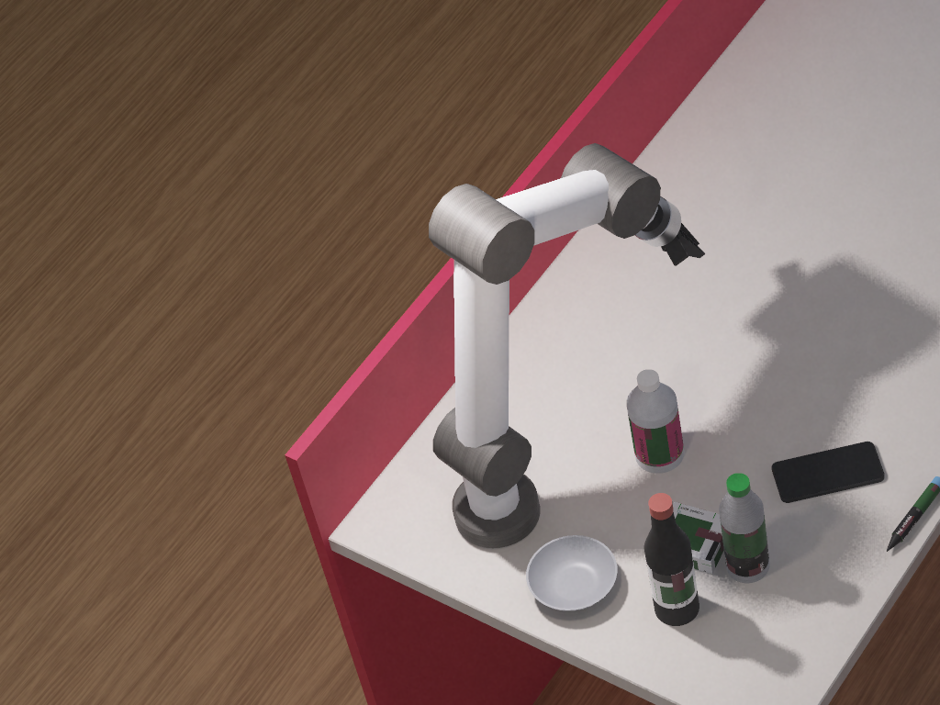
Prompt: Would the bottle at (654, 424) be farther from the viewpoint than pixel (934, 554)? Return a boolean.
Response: False

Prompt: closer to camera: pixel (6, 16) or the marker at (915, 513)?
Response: The marker at (915, 513).

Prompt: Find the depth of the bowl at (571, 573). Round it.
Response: 3.5 m.

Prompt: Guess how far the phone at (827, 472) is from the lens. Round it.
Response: 3.5 m.

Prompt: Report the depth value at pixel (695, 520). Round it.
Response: 3.4 m.

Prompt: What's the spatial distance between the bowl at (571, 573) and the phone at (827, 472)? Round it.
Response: 0.4 m.

